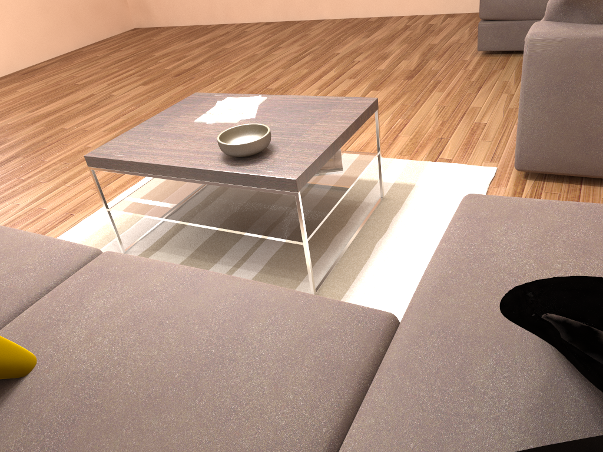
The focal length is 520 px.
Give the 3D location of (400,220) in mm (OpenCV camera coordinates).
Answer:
(490, -25, 2577)

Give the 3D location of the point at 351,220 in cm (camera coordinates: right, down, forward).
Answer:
(25, -3, 265)

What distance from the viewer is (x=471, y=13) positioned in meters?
6.20

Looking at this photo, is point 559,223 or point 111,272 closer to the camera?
point 559,223

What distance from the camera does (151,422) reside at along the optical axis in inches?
40.7

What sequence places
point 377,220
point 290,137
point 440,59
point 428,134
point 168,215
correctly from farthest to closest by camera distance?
1. point 440,59
2. point 428,134
3. point 377,220
4. point 168,215
5. point 290,137

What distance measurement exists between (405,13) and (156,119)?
4.91m

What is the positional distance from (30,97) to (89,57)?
169 cm

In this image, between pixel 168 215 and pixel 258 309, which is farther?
pixel 168 215

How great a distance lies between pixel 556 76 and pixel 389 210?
984mm

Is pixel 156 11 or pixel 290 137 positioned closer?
pixel 290 137

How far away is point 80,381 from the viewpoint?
1.15m

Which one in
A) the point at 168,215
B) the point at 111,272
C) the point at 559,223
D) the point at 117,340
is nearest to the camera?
the point at 117,340

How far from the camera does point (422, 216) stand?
2587mm

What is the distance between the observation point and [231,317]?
127cm

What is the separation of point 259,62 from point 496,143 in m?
3.21

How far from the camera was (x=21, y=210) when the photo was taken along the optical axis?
3304 mm

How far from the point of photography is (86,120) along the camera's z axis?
4710mm

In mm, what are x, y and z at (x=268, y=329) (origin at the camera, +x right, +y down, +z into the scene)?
(-77, 243, 1227)

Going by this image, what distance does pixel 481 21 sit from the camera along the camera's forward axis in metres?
4.57

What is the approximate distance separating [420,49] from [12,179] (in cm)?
383

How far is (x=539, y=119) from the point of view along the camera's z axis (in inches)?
99.9

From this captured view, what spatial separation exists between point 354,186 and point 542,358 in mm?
1987
